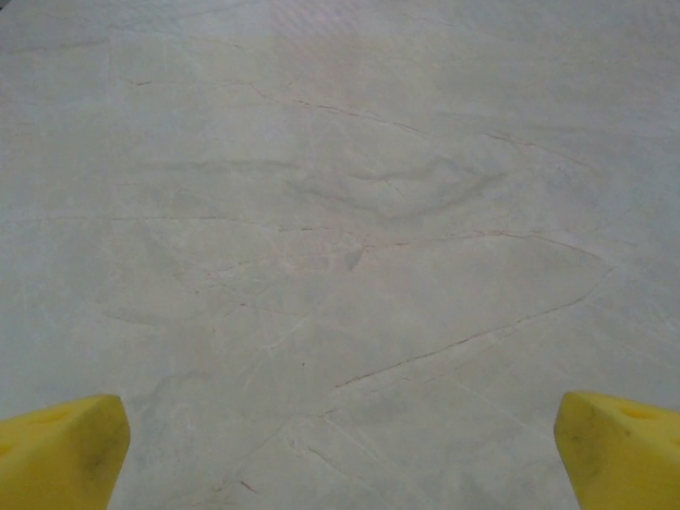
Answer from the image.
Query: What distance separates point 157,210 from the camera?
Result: 7.5 inches from the camera.
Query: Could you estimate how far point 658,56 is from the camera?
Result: That's 10.0 inches.
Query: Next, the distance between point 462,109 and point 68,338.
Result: Approximately 8.3 inches.
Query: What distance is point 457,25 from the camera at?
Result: It's about 11.1 inches away.
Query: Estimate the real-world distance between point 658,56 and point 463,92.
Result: Somewhere around 5.0 inches.
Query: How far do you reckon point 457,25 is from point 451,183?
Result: roughly 5.8 inches
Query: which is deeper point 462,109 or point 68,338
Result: The farther one is point 462,109.
